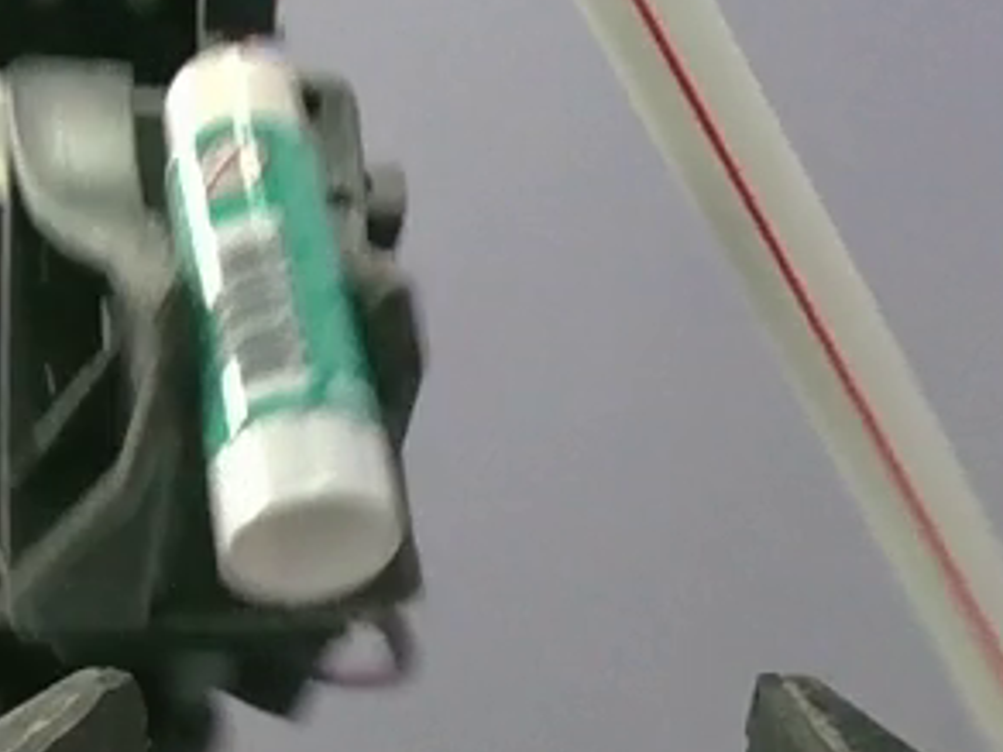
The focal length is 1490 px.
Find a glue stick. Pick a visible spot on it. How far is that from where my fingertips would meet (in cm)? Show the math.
Where the fingertips would meet: pixel (446, 709), depth ~ 14.9 cm
Glue stick: pixel (279, 324), depth ~ 17.6 cm
Forward = object depth - fingertip depth = 17.6 - 14.9 = 2.7 cm
Right of the fingertips ~ -2.1 cm
Down from the fingertips ~ -4.2 cm
Total distance = sqrt(forward**2 + right**2 + down**2) = sqrt(2.7**2 + (-2.1)**2 + (-4.2)**2) = 5.4 cm
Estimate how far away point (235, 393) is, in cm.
17.1
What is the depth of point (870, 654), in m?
0.79
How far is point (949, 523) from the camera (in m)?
0.35
